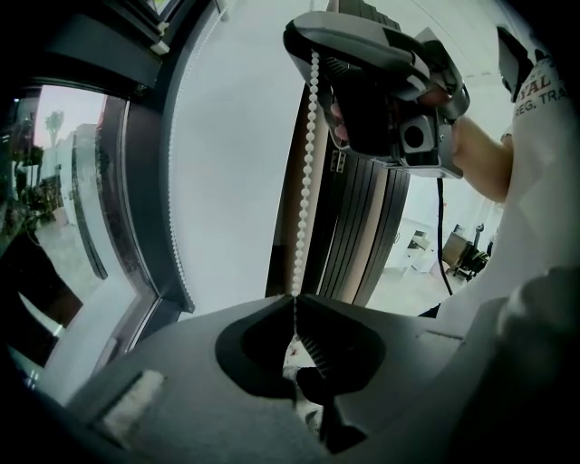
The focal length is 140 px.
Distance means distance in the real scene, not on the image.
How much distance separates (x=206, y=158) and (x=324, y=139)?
0.840ft

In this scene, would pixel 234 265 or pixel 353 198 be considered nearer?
pixel 234 265

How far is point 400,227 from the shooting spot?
42.85 inches

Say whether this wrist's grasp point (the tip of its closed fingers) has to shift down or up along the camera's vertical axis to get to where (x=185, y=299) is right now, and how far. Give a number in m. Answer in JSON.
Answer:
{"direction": "down", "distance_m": 0.166}

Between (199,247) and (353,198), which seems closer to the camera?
(199,247)

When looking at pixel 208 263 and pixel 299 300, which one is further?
pixel 208 263

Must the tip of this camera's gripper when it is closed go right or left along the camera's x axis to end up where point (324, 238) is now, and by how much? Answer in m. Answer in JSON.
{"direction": "right", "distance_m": 0.087}

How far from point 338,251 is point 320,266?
16.8 centimetres

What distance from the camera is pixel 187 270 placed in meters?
0.326

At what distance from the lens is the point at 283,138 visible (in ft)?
0.733

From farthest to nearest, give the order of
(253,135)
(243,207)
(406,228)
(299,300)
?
(406,228) → (243,207) → (253,135) → (299,300)

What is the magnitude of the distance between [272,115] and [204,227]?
0.273 m

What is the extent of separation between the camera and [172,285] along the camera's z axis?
0.316 meters

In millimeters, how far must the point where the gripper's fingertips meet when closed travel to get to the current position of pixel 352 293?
744

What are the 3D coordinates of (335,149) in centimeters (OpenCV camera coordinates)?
(10.4, -19.0, 28.4)

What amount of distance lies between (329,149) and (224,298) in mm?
517

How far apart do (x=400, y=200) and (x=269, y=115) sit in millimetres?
575

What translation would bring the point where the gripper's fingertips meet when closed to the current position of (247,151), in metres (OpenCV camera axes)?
(-0.088, -0.200, 0.118)

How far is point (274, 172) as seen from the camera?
249 millimetres

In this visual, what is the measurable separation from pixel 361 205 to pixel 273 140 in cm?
39.2

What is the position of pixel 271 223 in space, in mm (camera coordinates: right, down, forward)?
(-43, -15, 295)

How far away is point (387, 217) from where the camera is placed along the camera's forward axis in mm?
506

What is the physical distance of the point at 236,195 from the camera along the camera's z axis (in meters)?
0.261

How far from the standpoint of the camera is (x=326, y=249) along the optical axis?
1.300 ft

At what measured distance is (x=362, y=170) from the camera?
418 millimetres

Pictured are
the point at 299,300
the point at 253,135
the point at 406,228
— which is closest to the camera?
the point at 299,300

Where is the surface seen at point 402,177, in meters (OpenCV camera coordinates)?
(0.446, -0.213, 0.437)
